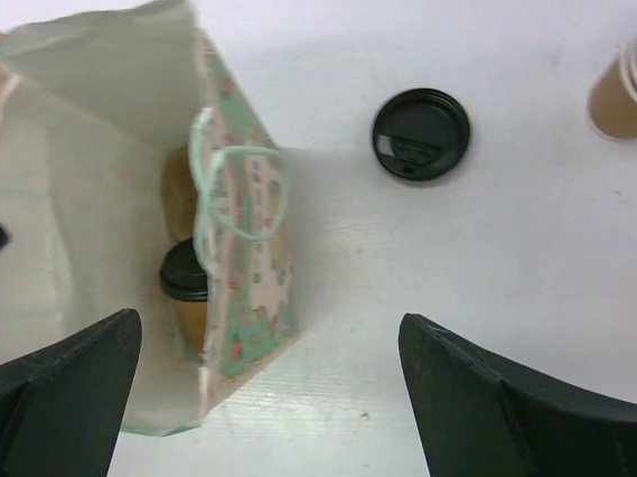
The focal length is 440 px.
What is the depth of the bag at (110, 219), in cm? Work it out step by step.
Physical size ~ 19.5 cm
Edge pixels: (5, 226), (284, 209)
Size in the image = sqrt((284 - 5)**2 + (226 - 209)**2) = 280 px
Distance from the camera = focal length * physical size / size in the image = 440 * 19.5 / 280 = 30.6 cm
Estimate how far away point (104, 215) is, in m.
0.339
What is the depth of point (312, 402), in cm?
45.3
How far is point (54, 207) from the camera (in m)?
0.289
